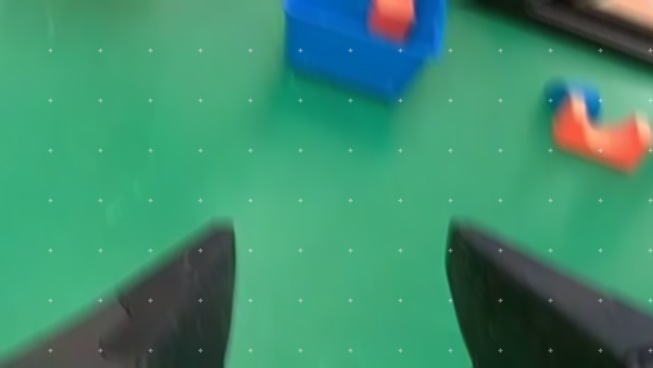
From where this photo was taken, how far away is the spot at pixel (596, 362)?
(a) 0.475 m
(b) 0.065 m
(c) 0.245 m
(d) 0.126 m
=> b
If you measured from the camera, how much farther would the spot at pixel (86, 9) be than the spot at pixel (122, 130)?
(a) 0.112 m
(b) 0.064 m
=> b
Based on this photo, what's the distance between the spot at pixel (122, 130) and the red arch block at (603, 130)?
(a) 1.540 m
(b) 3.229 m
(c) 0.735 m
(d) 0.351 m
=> d
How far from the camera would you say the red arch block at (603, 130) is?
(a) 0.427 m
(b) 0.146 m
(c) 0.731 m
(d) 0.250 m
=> a
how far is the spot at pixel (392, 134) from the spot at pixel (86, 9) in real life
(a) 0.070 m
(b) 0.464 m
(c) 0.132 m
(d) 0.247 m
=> d
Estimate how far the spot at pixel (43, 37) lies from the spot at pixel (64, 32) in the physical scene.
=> 0.016 m
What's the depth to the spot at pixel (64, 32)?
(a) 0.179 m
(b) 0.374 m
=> b
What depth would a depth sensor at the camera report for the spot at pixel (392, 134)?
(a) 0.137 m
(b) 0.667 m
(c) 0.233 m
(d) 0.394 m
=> d
